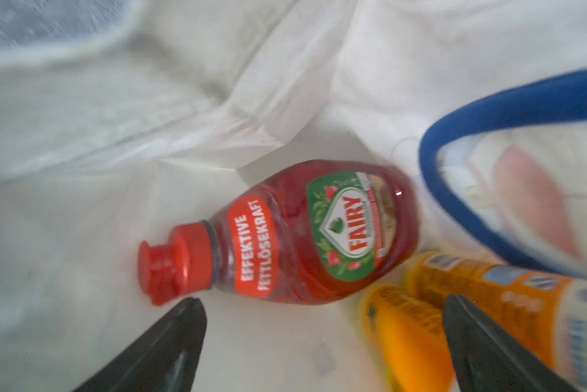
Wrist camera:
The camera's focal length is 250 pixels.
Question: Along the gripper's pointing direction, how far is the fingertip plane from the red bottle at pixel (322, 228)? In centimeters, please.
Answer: 6.2 cm

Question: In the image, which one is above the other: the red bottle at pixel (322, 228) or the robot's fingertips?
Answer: the red bottle at pixel (322, 228)

